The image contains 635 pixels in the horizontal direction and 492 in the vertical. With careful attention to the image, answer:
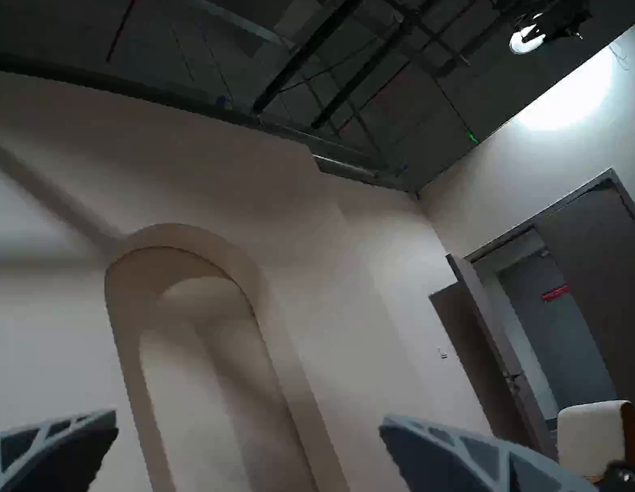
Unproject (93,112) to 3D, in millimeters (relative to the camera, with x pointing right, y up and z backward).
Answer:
(-1005, 640, -1691)

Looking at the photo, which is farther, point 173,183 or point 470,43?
point 470,43

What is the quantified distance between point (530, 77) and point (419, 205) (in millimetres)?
1834

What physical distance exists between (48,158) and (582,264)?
3624 millimetres

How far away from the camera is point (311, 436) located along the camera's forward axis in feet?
5.400

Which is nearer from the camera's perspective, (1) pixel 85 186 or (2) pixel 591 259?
(1) pixel 85 186

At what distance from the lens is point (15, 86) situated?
1.463 metres

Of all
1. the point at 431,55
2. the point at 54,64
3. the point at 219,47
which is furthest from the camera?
the point at 431,55

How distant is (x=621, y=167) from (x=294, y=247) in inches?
105.82

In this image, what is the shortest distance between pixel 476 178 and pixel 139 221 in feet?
10.741

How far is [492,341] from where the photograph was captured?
3.186 meters

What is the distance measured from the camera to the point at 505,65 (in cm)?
449.5

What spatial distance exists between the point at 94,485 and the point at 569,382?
204.31 inches

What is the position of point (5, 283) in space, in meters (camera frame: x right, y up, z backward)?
(-0.952, -0.094, -1.032)

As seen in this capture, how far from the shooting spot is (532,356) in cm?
485.3

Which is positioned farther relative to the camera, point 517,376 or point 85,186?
point 517,376

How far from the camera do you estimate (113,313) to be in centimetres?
143.1

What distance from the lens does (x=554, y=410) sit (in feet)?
15.045

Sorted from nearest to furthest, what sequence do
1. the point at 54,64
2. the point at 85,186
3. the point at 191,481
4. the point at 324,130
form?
the point at 191,481, the point at 85,186, the point at 54,64, the point at 324,130

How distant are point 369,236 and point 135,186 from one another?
205.2 cm

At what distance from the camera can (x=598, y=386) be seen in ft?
13.941

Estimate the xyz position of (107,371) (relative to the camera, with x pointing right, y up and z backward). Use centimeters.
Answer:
(-65.5, -38.5, -111.1)

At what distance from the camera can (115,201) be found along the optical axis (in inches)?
59.20
